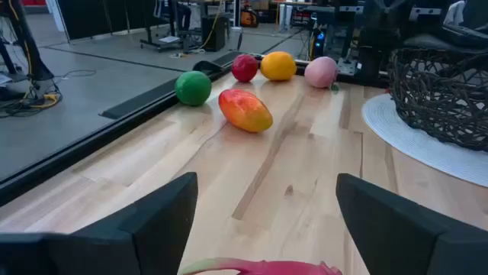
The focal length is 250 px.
> I'm trying to aim at the basket located at (438, 77) — tell me the sideways and up/down shift. Reply in plain English.
0.29 metres to the right and 0.02 metres up.
> From the tips of the fingers, how far forward along the approach axis is the orange-red fruit located at (245, 110)? Reply in plain English.
Close to 0.29 metres.
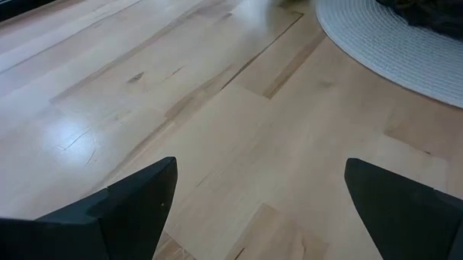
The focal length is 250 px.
> I'm trying to aim at the basket located at (442, 8) — tell me the sideways and up/down shift. Reply in plain English.
0.18 metres to the right and 0.08 metres up.
> From the tips of the fingers, how far forward along the approach axis is the basket located at (442, 8)? Reply in plain English.
Close to 0.16 metres.
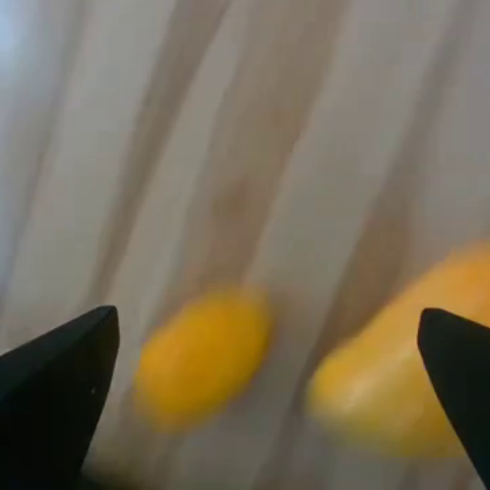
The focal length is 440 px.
> I'm trying to aim at the yellow fruit located at (204, 351) — tell me the sideways and up/down shift. Reply in plain English.
0.02 metres to the left and 0.08 metres down.
> From the tips of the fingers, how far forward along the approach axis is the yellow fruit located at (204, 351)? Reply in plain English.
Close to 0.11 metres.
